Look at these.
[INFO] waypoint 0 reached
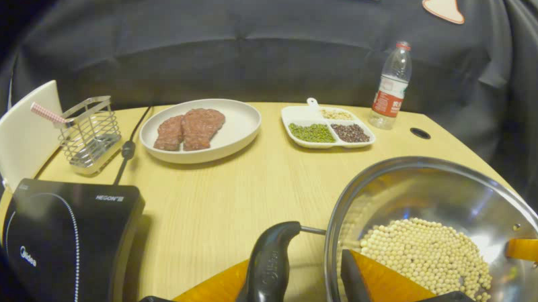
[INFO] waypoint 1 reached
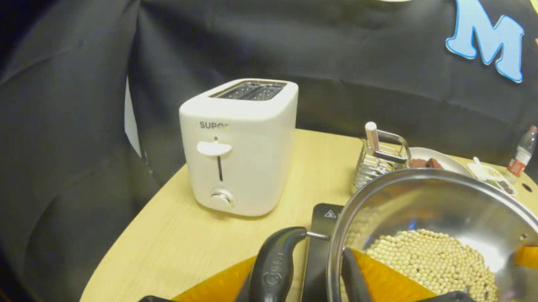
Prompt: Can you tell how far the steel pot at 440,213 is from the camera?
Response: 18.8 cm.

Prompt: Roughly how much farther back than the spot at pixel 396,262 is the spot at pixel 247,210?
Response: 14.2 cm.

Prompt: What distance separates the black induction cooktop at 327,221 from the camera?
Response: 25.5 cm.

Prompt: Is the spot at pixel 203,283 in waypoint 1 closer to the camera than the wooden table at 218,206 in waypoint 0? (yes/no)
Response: Yes.

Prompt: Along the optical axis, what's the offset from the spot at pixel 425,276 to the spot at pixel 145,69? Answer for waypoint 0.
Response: 32.8 cm.

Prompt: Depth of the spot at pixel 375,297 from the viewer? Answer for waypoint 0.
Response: 6.7 cm.

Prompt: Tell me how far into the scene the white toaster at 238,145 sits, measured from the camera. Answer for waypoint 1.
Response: 24.9 cm.

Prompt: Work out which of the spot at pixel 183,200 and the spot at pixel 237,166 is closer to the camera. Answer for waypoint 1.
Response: The spot at pixel 237,166.

